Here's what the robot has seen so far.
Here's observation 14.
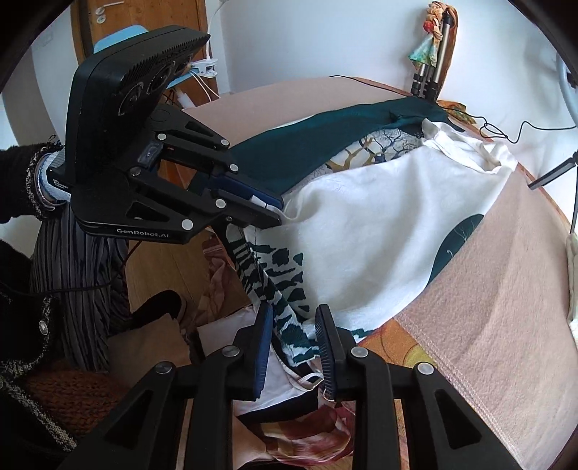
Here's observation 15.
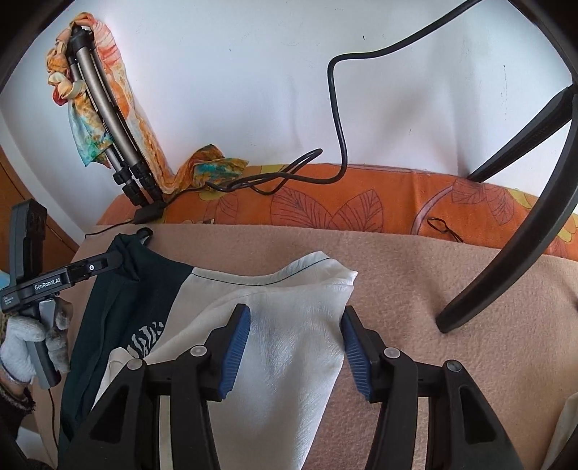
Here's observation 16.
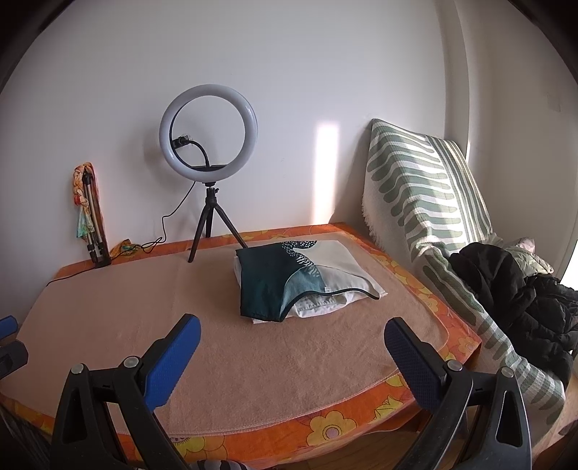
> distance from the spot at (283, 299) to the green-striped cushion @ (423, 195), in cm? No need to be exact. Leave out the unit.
55
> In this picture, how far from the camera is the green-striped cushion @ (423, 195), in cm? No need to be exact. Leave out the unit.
61
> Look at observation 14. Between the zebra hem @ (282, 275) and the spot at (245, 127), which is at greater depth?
spot at (245, 127)
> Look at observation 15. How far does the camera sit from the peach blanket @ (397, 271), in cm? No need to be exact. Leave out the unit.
12
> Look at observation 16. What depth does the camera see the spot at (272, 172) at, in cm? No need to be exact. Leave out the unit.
69
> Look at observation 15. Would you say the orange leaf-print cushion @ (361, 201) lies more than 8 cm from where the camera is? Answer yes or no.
yes
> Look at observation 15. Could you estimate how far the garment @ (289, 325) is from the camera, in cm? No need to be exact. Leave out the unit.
11
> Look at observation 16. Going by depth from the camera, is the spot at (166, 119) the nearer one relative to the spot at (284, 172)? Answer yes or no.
yes
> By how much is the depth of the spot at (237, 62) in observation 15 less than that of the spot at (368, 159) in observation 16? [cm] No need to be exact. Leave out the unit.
57
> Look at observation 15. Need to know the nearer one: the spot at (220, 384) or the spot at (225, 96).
spot at (220, 384)
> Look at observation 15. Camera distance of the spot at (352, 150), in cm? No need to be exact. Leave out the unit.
20
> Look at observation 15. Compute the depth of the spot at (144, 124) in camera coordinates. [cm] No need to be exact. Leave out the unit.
21
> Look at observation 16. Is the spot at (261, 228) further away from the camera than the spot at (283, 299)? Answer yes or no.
yes
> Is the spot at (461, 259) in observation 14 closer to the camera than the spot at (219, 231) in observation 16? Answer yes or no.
yes
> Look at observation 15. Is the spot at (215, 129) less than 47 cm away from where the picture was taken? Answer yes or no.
yes
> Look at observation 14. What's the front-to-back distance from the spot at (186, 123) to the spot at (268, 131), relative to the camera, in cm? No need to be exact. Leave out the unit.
11
